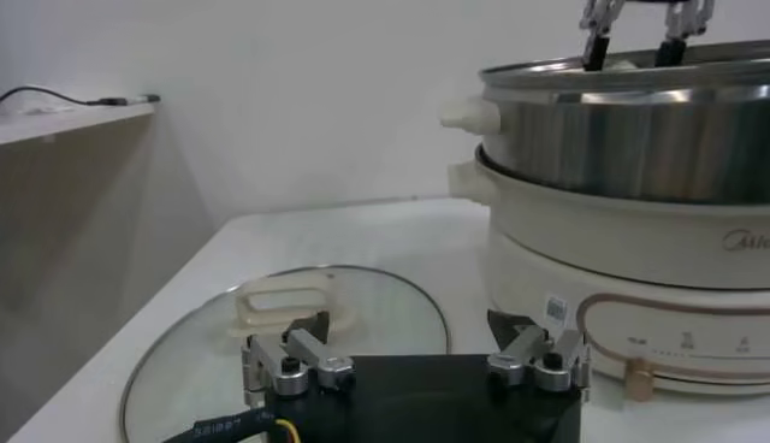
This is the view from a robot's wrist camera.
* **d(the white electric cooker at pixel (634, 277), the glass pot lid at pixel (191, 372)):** 36.1 centimetres
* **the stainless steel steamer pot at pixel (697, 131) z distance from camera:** 20.5 centimetres
